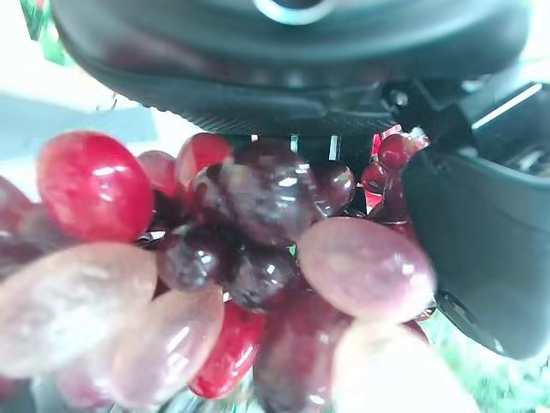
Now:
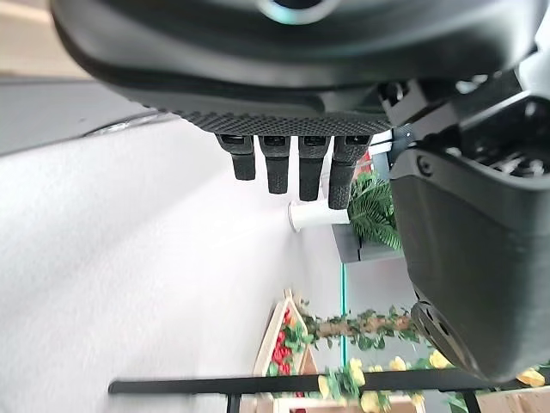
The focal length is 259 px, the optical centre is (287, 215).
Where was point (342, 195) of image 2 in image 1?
moved
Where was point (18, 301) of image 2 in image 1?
out of view
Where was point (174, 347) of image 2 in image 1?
out of view
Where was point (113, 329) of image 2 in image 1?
out of view
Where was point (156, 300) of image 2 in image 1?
out of view
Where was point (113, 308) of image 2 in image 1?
out of view
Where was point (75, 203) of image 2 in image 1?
out of view
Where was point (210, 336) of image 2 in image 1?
out of view
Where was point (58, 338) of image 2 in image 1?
out of view
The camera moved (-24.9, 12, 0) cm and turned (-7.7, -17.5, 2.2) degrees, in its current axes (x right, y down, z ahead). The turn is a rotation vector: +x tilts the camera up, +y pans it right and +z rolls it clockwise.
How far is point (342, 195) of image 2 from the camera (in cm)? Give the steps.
In image 1: it moved, so can't triangulate
Depth by eye: about 16.6 cm
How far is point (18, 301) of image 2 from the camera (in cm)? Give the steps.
In image 1: out of view, so can't triangulate
Depth by eye: about 44.8 cm
